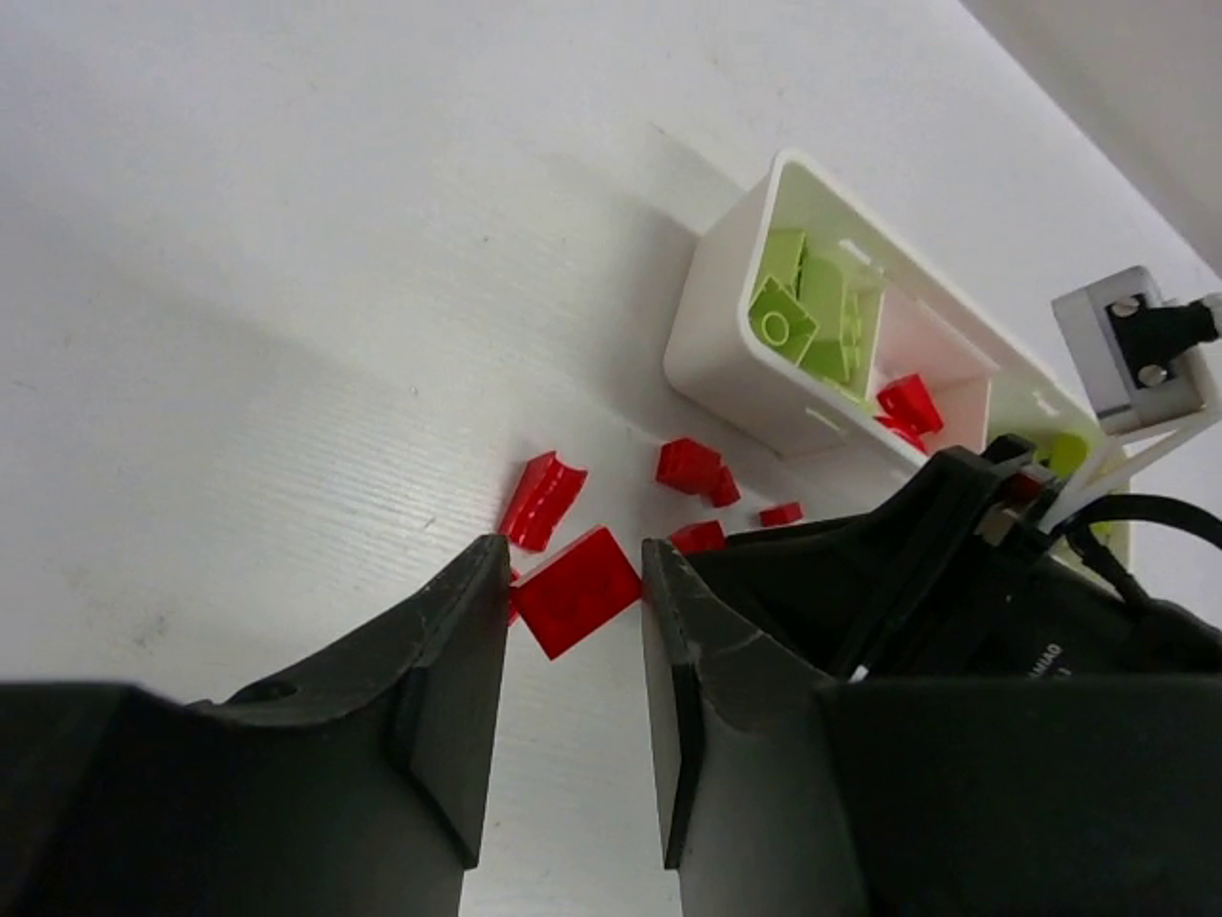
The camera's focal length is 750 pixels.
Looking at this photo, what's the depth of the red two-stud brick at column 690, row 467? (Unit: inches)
I'd estimate 11.7 in.
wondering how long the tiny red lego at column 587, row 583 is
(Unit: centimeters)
close to 2.4 cm
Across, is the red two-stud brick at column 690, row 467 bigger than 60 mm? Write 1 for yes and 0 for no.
0
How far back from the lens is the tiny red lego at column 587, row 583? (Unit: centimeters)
Roughly 15.1 cm from the viewpoint.
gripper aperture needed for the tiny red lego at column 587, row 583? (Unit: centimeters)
The tiny red lego at column 587, row 583: about 1.7 cm.
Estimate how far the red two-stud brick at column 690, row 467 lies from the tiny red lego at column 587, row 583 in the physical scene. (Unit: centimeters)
Estimated: 15.2 cm.
